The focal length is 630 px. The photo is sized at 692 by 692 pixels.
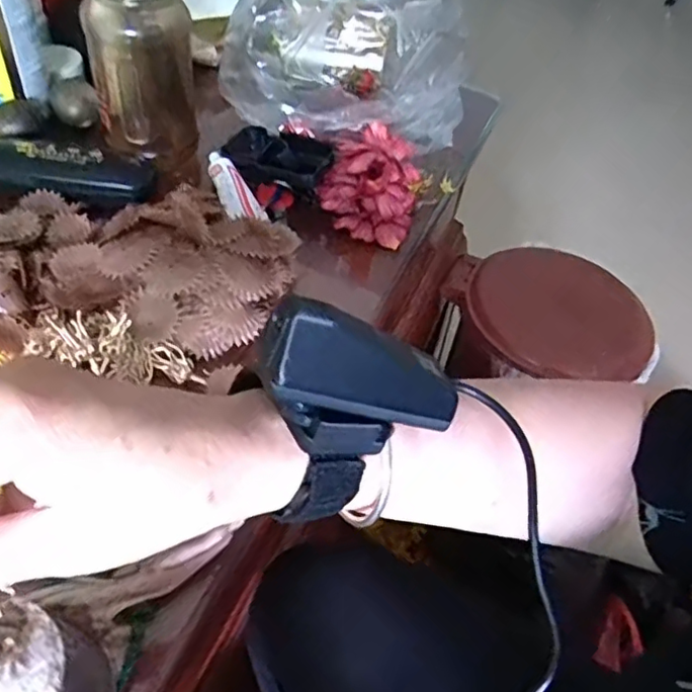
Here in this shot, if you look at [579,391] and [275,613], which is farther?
[275,613]

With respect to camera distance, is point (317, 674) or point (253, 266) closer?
point (317, 674)

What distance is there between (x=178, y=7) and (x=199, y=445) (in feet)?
1.550

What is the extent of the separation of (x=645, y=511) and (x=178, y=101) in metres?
0.522

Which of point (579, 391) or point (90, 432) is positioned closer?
point (90, 432)

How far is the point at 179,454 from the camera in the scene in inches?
7.95

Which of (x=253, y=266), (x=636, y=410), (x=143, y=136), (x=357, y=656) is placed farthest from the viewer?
(x=143, y=136)

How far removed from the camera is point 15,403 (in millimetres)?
181

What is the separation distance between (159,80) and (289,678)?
506mm

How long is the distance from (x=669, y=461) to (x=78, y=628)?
0.301 meters

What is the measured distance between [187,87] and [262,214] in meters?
0.140

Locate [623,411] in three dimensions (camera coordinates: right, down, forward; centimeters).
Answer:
(13.2, 3.1, 30.2)

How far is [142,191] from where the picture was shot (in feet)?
1.830

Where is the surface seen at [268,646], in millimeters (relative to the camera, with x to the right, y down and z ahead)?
(-55, 212, 447)

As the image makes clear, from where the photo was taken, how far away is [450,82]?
63.4 cm

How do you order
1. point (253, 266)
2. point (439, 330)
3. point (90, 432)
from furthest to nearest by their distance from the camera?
point (439, 330)
point (253, 266)
point (90, 432)

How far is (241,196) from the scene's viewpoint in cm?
58.8

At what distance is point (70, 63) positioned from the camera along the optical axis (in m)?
0.657

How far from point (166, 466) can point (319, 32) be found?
633 mm

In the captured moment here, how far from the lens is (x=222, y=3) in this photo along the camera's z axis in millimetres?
743

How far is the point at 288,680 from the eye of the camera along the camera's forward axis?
0.439 metres

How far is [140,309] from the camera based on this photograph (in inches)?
18.24

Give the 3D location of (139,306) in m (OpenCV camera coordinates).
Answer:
(-0.151, -0.029, 0.463)
